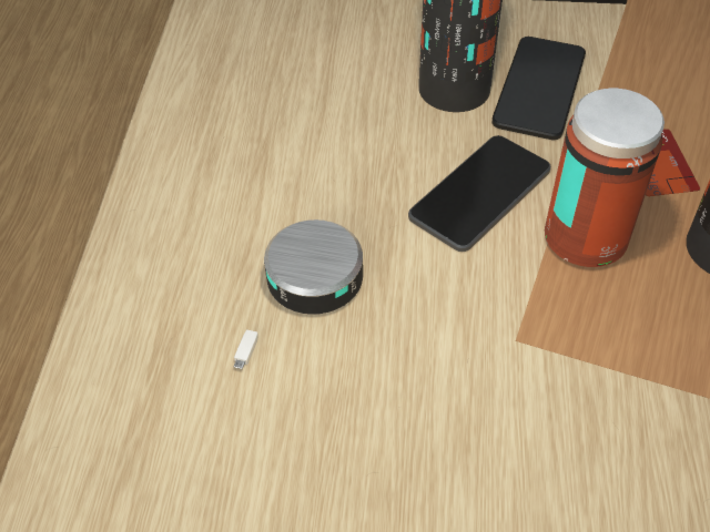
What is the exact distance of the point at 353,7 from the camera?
3.496 ft

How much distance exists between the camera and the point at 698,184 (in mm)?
879

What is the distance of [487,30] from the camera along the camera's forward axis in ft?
2.885

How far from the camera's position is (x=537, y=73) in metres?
0.974

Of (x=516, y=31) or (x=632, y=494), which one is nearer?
(x=632, y=494)

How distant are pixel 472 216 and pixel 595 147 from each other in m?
0.163

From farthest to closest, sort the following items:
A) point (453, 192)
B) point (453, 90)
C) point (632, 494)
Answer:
point (453, 90), point (453, 192), point (632, 494)

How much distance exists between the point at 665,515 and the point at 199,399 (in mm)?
366

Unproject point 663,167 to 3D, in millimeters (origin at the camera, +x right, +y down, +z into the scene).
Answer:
(300, -95, 894)

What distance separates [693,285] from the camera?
80.5cm

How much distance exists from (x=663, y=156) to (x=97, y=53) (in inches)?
55.69

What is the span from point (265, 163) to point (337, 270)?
0.602ft

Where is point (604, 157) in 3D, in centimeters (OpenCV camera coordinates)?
(19.4, -8.4, 71.7)

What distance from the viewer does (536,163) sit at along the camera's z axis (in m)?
0.890

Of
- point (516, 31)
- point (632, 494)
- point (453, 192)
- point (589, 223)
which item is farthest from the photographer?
point (516, 31)

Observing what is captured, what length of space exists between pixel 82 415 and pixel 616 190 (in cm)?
46.2

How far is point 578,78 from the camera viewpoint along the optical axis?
97.1cm

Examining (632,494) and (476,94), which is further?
(476,94)

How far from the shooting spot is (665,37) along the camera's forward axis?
1.022m

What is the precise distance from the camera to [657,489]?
686 mm

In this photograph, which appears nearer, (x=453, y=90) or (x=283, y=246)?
(x=283, y=246)

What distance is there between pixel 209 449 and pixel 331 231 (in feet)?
0.709

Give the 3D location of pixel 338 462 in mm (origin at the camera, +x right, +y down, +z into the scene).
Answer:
(-12, 150, 703)
